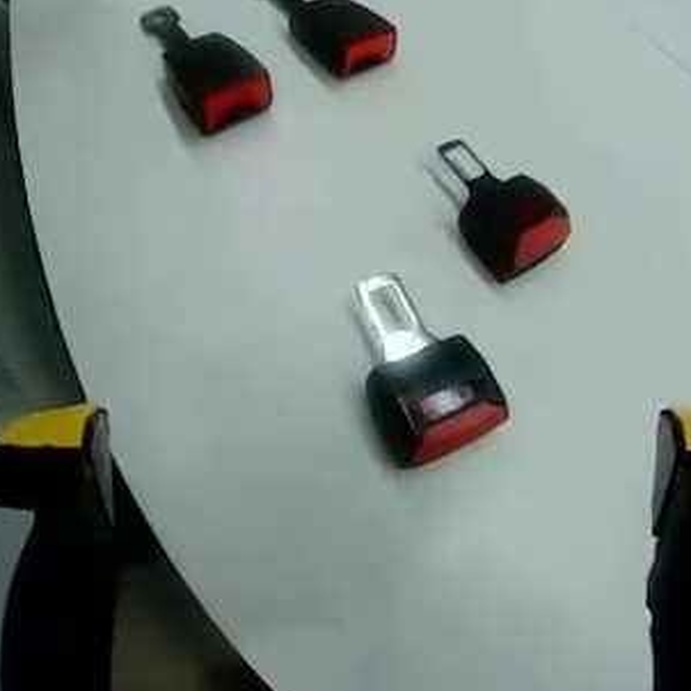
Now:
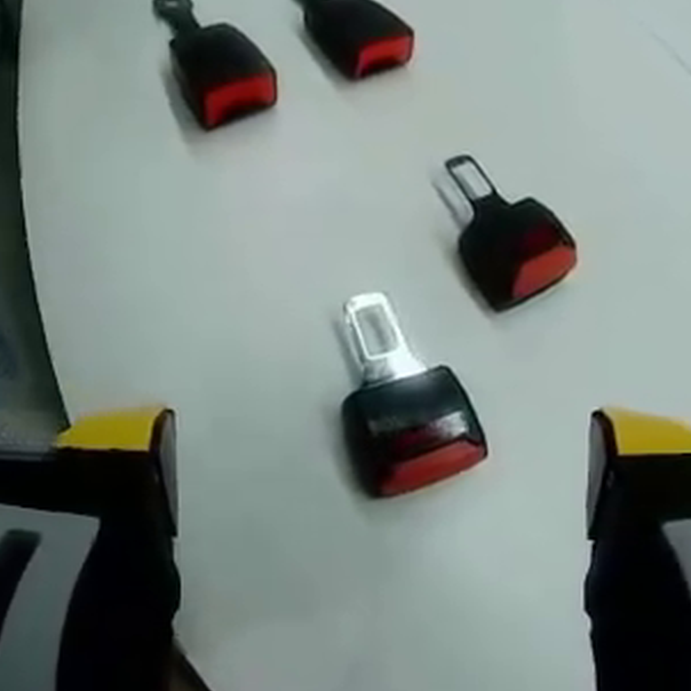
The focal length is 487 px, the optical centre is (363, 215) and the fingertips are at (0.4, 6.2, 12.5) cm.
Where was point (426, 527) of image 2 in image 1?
[455, 493]
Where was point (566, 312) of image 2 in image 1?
[565, 280]
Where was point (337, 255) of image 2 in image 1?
[343, 243]
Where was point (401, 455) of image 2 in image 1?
[428, 424]
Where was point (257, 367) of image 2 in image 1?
[277, 352]
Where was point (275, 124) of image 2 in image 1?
[272, 125]
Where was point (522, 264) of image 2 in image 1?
[521, 236]
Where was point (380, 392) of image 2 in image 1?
[401, 365]
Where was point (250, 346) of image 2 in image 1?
[269, 333]
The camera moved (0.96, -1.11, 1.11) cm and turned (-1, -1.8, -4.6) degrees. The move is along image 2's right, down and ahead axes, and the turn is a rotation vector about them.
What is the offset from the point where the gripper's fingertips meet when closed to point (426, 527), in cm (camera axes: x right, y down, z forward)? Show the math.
Match in image 1: (455, 493)
Lens distortion: too large to triangulate
Depth by eye ≈ 17.6 cm
Right of the camera ≈ 2.7 cm
Down from the camera ≈ 13.4 cm
From the fingertips = (right, down, depth) - fingertips = (2.7, 13.4, 17.6) - (0.4, 6.2, 12.5) = (2.3, 7.2, 5.1) cm
Would the fingertips close on that exact spot? no
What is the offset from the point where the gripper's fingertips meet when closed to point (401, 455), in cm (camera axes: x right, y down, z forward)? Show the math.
Match in image 1: (428, 424)
Lens distortion: too large to triangulate
Depth by eye ≈ 17.1 cm
Right of the camera ≈ 1.4 cm
Down from the camera ≈ 9.3 cm
From the fingertips = (right, down, depth) - fingertips = (1.4, 9.3, 17.1) - (0.4, 6.2, 12.5) = (1.0, 3.1, 4.6) cm
Would the fingertips close on that exact spot? no
